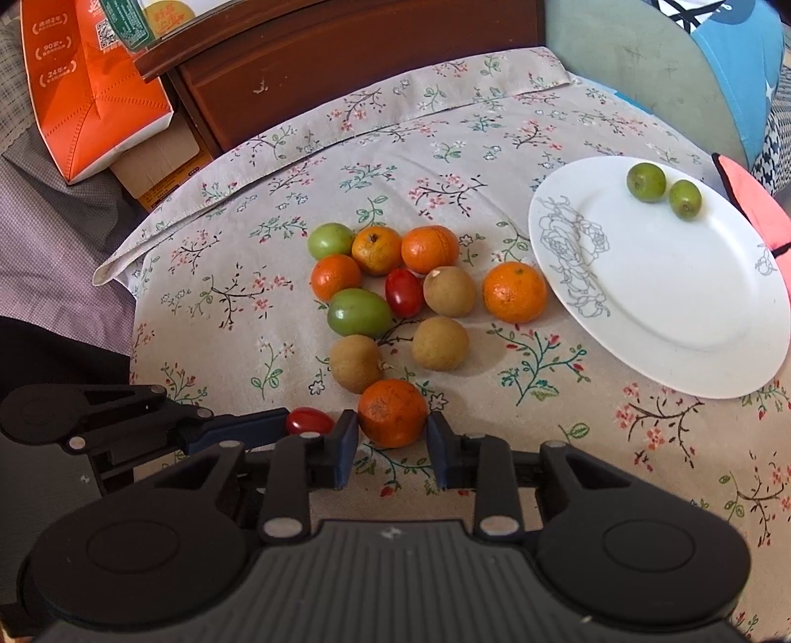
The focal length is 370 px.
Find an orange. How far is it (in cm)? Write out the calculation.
Pixel: (514, 289)
Endpoints: (514, 261), (514, 323)
Apparent span = 323 - 261 = 62 px
Actual span ≈ 3.2 cm
Depth = focal length * actual span / apparent span = 370 * 3.2 / 62 = 19.1 cm
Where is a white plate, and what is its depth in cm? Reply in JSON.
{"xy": [687, 302], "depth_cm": 17.0}
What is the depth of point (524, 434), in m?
0.162
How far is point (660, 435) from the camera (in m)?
0.143
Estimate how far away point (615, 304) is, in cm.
17.6
